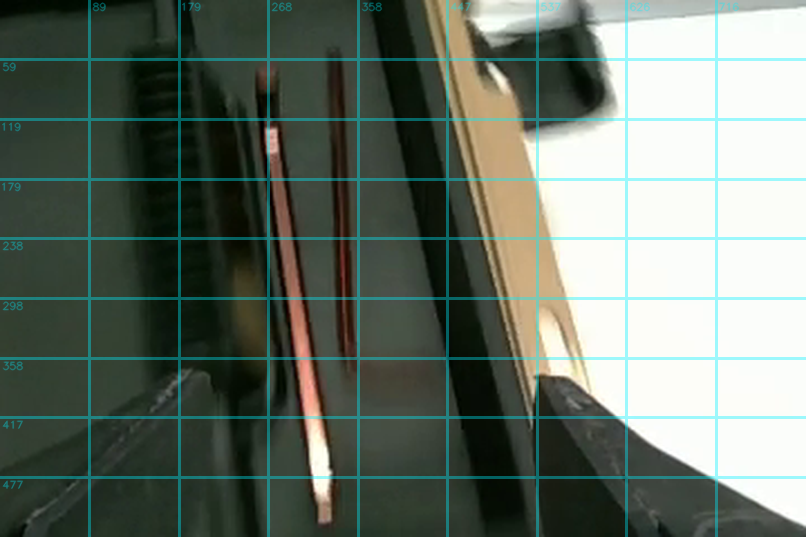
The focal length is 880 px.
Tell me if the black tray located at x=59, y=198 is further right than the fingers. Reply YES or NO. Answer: NO
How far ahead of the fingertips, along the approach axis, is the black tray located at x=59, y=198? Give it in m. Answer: 0.172 m ahead.
